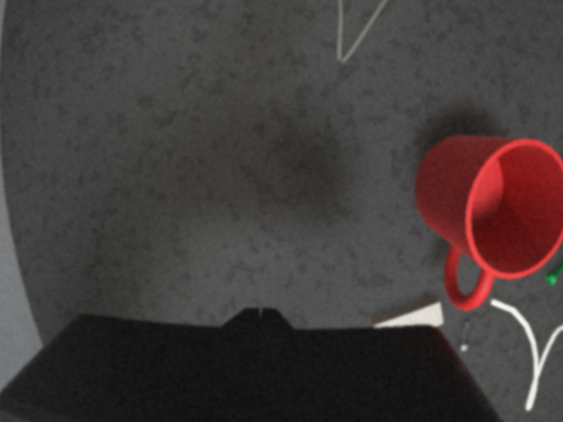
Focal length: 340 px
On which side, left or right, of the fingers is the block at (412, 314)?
Right

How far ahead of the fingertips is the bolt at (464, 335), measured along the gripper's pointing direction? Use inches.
Approx. 3.9 in

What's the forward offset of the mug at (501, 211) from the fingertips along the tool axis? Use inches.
Approx. 3.7 in

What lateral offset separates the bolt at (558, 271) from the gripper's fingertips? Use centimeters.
Right by 26.5 cm

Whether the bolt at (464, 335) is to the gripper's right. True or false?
True

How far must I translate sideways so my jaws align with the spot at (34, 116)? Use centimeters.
Left by 20.8 cm

